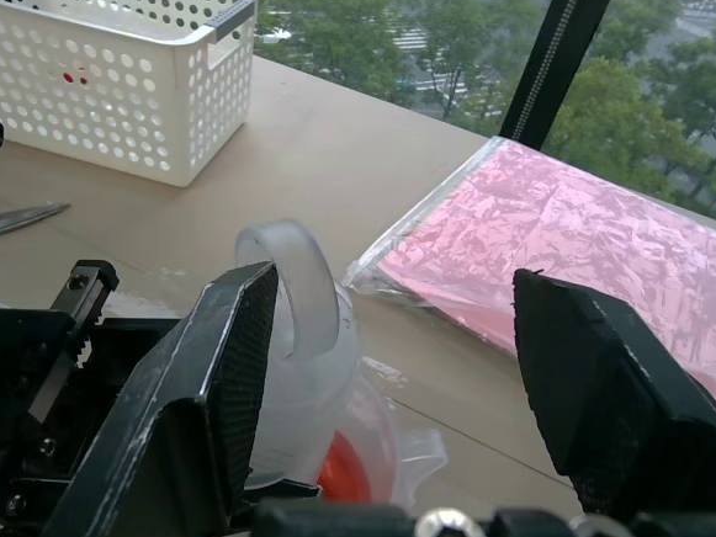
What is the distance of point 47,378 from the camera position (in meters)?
0.127

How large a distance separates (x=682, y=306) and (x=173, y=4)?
48.3 centimetres

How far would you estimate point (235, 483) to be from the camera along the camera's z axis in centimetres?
7.1

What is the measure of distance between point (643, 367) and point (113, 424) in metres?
0.070

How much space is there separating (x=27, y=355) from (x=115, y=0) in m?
0.439

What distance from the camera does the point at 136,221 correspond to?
35.3cm

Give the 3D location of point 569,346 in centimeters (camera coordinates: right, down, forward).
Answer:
(3.4, 1.3, 8.0)

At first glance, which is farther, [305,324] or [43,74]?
[43,74]

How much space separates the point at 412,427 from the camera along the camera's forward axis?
10.96 inches

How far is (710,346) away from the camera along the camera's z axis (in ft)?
1.068

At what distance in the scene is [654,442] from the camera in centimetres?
6.5

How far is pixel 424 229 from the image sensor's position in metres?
0.374

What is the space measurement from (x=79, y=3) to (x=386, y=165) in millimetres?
339

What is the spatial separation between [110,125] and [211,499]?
0.361 m

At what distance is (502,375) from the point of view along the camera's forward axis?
0.320 metres

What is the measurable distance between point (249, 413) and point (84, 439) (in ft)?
0.314

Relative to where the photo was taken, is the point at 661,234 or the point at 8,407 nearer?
the point at 8,407

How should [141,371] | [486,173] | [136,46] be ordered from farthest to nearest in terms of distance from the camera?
[486,173] → [136,46] → [141,371]

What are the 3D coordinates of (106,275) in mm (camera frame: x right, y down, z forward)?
(-97, 2, 181)

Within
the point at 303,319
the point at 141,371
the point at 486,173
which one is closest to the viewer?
the point at 141,371

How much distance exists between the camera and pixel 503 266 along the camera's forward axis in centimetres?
36.0

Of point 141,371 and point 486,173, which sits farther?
point 486,173

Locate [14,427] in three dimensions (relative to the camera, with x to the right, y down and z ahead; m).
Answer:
(-0.087, 0.041, 0.119)
